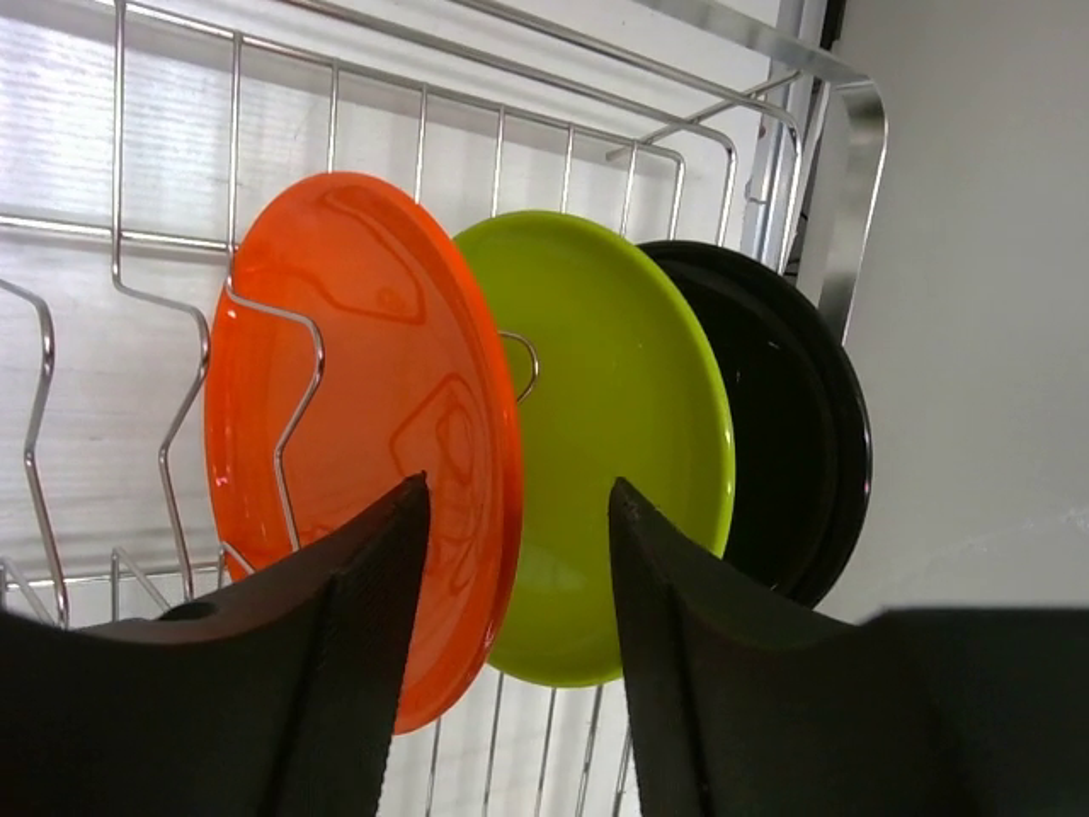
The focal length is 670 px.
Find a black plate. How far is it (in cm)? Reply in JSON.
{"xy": [788, 373], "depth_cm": 21.0}
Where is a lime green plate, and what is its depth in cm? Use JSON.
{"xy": [625, 400], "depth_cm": 19.4}
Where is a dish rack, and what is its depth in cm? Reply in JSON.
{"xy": [164, 118], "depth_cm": 21.2}
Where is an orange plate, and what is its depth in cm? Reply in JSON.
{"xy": [414, 399], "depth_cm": 16.7}
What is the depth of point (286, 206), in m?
0.184
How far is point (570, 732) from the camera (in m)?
0.371
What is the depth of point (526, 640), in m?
0.218
